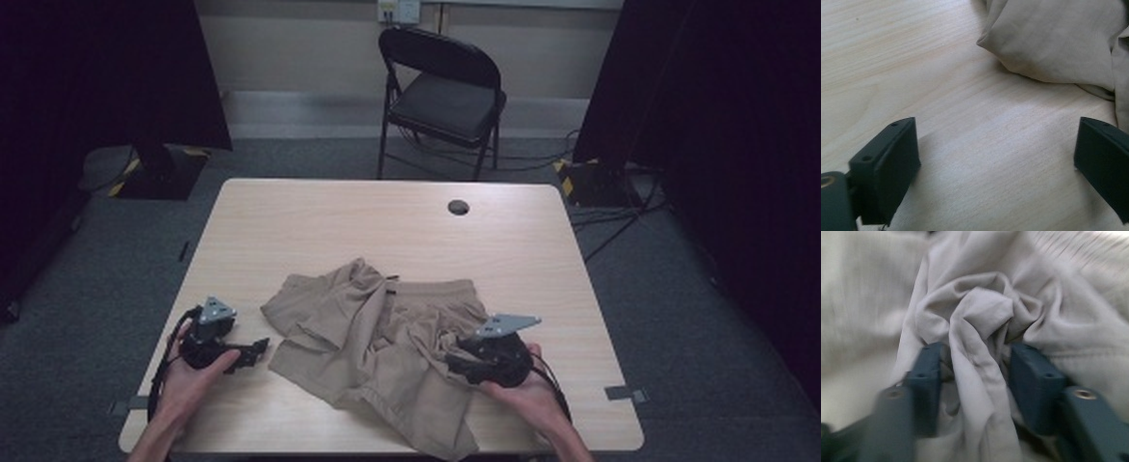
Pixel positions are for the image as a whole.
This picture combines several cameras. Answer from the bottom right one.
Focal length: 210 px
[INFO] distance the spot at column 982, row 436 to the cloth at column 985, row 312: 0.051 m
[INFO] depth at the cloth at column 985, row 312: 0.094 m
[INFO] the spot at column 1038, row 300 distance from lens: 0.104 m
